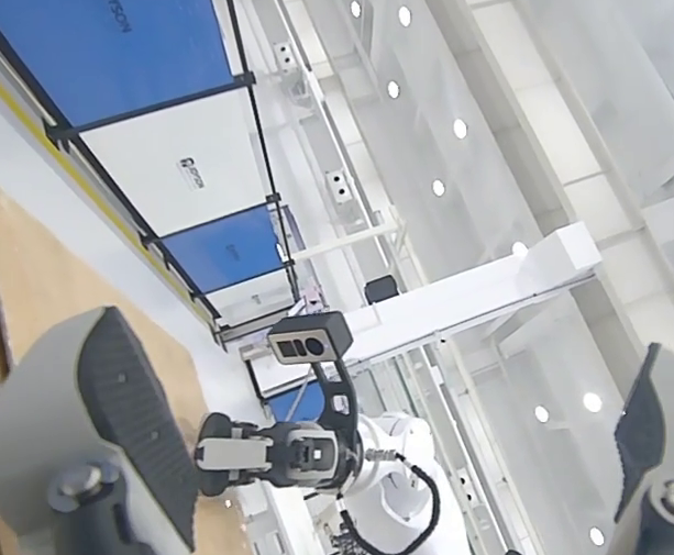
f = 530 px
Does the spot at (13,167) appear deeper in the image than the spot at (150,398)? Yes
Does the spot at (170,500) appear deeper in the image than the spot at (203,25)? No
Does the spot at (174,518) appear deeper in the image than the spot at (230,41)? No
